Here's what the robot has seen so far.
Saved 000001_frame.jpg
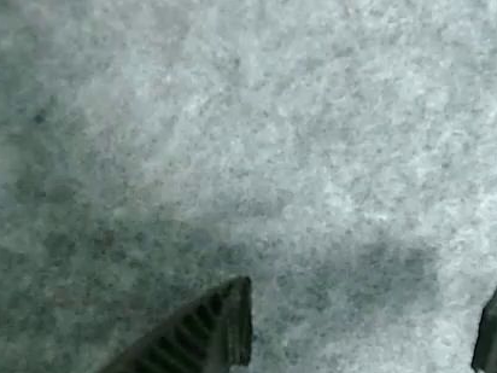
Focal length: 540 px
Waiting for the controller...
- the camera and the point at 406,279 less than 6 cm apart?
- Nope.
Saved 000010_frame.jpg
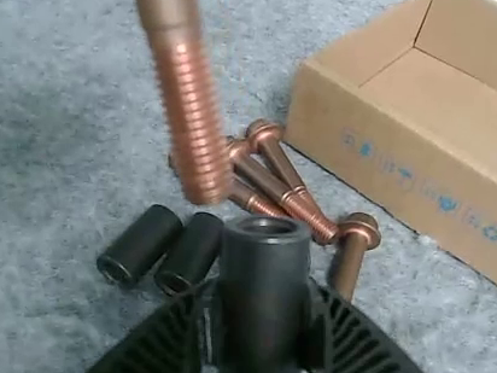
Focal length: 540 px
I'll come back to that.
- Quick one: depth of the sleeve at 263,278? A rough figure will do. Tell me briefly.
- The sleeve at 263,278 lies at roughly 11 cm from the camera.
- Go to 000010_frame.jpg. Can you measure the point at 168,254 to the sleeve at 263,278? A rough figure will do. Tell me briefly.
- The straight-line distance between the point at 168,254 and the sleeve at 263,278 is 11 cm.
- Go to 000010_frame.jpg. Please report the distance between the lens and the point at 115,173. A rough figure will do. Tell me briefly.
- The range from the camera to the point at 115,173 is 26 cm.
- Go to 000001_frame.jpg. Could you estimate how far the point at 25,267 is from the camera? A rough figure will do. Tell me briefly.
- Measured from the camera, the point at 25,267 is 14 cm away.
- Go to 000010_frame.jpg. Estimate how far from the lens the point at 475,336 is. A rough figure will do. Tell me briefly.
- Along the camera's viewing axis, the point at 475,336 is 22 cm out.
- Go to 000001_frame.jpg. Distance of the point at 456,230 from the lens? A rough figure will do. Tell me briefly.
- Seen from the camera, the point at 456,230 lies at a depth of 14 cm.
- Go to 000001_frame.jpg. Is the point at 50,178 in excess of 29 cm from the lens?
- Nope.
